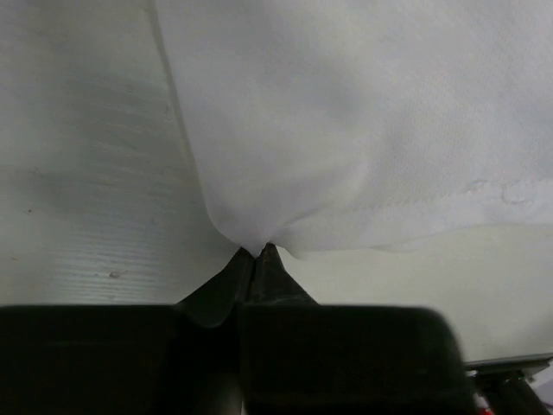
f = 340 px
the spot at pixel (264, 30) ↔ the spot at pixel (515, 234) distance (inches): 7.8
the spot at pixel (515, 234) depth from viewpoint (inches): 8.0
distance camera to the spot at pixel (461, 260) (inches): 8.3
more distant of the spot at pixel (480, 255) / the spot at pixel (472, 360): spot at pixel (472, 360)
spatial distance the spot at pixel (472, 360) to the spot at pixel (62, 236) (inches): 17.5
greater camera distance (the spot at pixel (264, 30), the spot at pixel (62, 236)): spot at pixel (62, 236)
